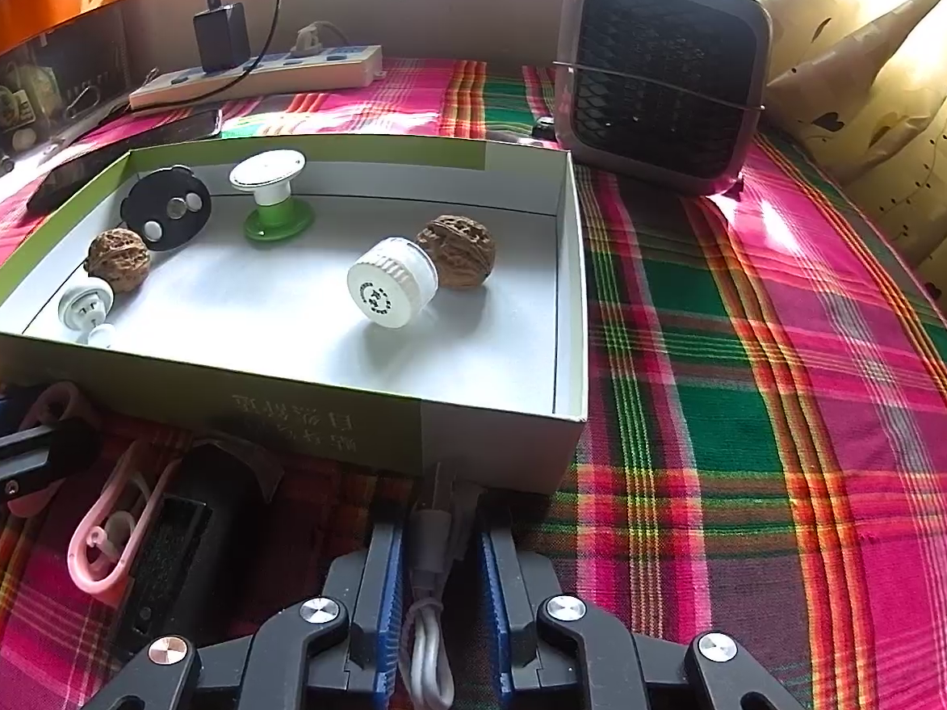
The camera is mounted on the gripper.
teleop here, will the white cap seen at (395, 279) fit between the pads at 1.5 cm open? no
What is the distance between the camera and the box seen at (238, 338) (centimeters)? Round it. 17 cm
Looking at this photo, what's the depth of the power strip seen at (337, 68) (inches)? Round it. 14 in
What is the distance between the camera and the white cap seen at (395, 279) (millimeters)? 155 mm
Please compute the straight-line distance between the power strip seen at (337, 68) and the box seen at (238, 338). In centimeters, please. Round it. 32 cm
